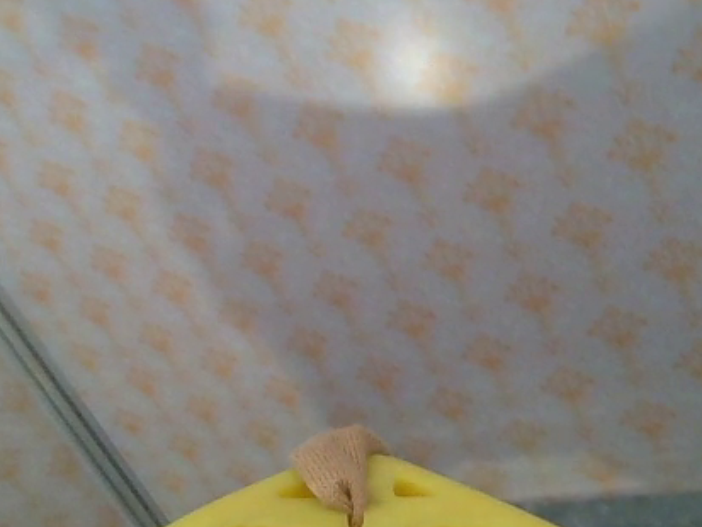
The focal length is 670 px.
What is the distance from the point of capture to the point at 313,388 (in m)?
0.86

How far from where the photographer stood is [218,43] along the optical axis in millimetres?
664

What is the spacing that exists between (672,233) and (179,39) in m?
0.52

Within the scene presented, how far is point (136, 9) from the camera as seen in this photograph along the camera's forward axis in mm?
672

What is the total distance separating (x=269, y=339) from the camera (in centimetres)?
84.2

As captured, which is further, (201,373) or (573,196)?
(201,373)

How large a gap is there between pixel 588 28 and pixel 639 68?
0.06m

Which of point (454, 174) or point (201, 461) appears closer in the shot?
point (454, 174)

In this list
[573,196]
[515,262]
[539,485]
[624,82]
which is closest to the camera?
[624,82]

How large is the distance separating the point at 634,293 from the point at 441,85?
28.5 centimetres

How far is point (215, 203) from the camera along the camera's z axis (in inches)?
30.05

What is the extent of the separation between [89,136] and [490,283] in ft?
1.60

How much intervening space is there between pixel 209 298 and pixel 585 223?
1.499 feet

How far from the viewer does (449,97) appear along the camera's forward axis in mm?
622

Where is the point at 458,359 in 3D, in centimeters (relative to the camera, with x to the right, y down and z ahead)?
(12.3, 11.0, 76.9)

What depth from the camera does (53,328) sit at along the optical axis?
956 mm

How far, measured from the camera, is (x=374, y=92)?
641mm

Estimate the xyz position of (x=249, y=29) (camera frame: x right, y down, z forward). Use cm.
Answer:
(-10.1, -23.1, 64.8)

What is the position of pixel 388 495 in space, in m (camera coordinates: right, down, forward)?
(0.004, 0.027, 0.079)

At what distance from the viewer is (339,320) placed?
79.3 centimetres

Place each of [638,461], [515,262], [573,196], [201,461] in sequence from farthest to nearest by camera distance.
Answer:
[201,461], [638,461], [515,262], [573,196]

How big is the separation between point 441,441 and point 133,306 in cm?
43.5

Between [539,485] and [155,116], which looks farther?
[539,485]
